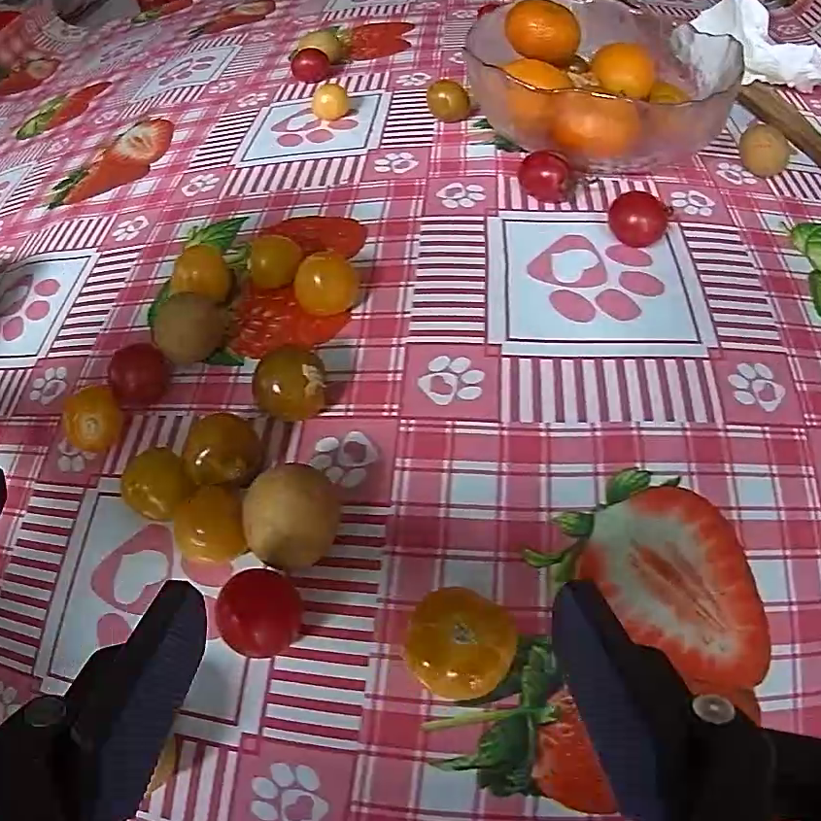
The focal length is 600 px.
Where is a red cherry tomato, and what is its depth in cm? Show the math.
Pixel: (256, 612)
Edge pixels: (258, 567), (258, 658)
Size in pixels = 658 - 567 = 91 px
Physical size ≈ 2.2 cm
Depth = focal length · physical size / size in pixels = 600 · 2.2 / 91 = 14.5 cm
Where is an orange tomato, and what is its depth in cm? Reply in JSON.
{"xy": [458, 641], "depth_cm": 12.2}
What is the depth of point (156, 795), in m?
0.127
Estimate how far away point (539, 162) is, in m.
0.204
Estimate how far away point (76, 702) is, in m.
0.075
